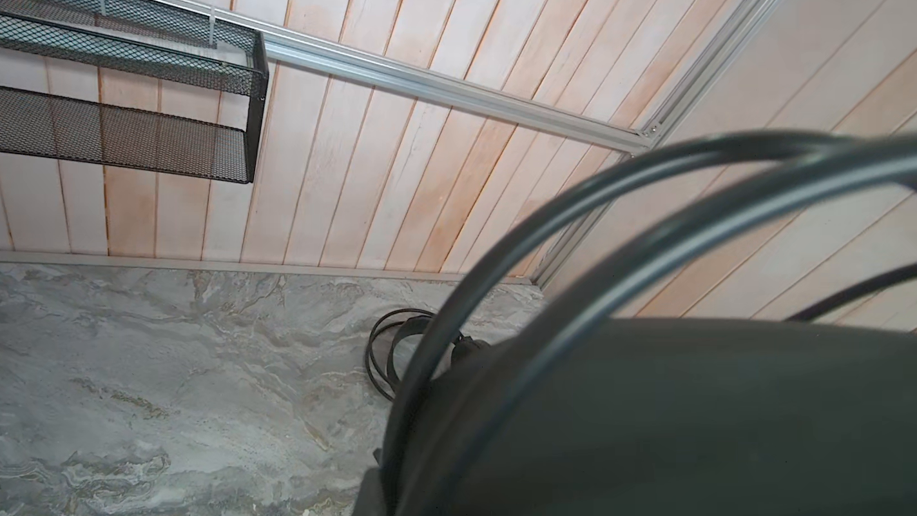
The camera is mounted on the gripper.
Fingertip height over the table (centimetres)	49.1
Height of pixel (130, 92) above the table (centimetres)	25.3
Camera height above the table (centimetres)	58.5
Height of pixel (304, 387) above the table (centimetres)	0.0
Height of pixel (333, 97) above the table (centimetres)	30.1
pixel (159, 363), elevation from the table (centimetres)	0.0
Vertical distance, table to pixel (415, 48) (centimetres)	39.6
